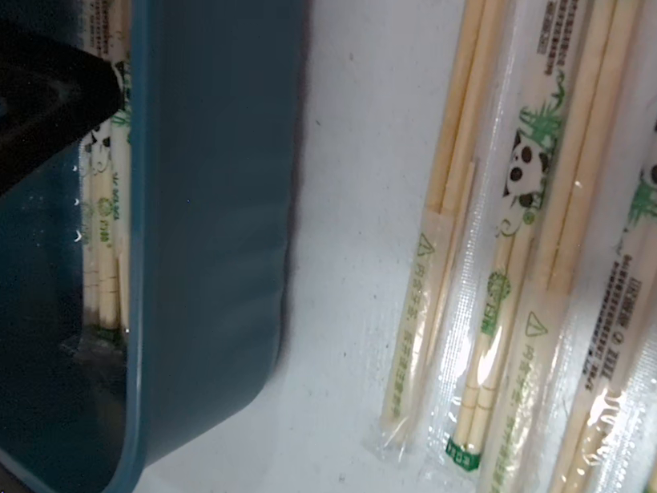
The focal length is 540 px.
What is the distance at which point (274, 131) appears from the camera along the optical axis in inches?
7.47

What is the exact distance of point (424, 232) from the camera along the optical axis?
0.168 metres

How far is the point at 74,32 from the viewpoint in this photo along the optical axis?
294 millimetres

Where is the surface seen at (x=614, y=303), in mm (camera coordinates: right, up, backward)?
(75, -14, -129)

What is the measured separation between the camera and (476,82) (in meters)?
0.151

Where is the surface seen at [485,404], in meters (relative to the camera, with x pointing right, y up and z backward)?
(0.049, -0.046, -0.162)

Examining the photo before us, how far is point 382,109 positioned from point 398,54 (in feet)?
0.056

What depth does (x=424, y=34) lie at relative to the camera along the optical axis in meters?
0.164

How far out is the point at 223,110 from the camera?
0.562 feet

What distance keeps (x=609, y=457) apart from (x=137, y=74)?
0.509 ft

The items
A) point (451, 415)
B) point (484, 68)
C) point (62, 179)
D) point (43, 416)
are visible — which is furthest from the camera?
point (62, 179)

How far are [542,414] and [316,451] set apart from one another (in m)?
0.099

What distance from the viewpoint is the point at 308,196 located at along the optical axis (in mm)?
205

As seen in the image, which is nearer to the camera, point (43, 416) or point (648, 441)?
point (648, 441)

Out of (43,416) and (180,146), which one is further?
(43,416)

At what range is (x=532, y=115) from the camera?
14.0 centimetres

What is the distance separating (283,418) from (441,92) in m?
0.137

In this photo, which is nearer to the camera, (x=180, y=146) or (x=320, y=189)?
(x=180, y=146)

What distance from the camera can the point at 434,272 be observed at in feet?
0.552

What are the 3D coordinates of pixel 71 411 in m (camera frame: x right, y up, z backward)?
(-0.095, -0.061, -0.248)

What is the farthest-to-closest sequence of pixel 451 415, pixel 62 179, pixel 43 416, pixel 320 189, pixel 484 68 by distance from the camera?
pixel 62 179 → pixel 43 416 → pixel 320 189 → pixel 451 415 → pixel 484 68

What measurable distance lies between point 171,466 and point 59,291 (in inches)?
3.82

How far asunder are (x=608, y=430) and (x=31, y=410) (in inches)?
8.63
